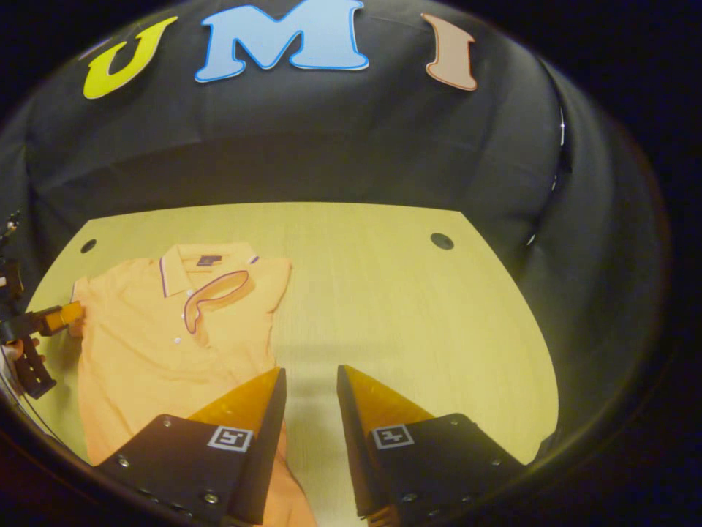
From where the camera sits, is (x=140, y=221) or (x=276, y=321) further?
(x=140, y=221)

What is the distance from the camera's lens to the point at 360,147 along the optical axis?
459 mm

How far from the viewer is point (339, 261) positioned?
1.337 ft

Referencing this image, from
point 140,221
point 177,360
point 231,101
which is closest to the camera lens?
point 177,360

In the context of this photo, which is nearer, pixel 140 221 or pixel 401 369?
pixel 401 369

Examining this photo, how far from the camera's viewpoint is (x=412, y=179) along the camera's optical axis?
537 millimetres

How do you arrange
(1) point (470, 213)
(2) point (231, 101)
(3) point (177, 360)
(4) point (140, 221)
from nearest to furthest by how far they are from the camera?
(3) point (177, 360), (2) point (231, 101), (4) point (140, 221), (1) point (470, 213)

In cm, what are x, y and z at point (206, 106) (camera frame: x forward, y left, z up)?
(30.9, 27.5, 37.8)

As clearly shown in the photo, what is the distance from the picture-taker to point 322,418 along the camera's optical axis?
20.5cm

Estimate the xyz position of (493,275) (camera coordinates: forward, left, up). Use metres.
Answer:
(0.432, -0.307, -0.026)

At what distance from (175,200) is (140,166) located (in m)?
0.16

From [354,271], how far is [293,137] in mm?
337

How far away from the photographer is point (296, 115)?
0.38 m

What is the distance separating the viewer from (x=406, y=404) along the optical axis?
95 millimetres

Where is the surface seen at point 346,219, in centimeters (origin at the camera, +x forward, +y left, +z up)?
(51.4, 0.7, 10.9)

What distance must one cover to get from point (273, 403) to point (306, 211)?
0.49 m

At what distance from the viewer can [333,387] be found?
237 mm

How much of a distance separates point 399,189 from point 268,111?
368 mm

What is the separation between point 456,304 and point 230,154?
0.56 metres

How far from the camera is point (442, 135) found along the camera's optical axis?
44.8 centimetres

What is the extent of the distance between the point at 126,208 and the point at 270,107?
0.54 metres

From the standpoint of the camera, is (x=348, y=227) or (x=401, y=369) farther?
(x=348, y=227)

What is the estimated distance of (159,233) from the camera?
40.4 centimetres
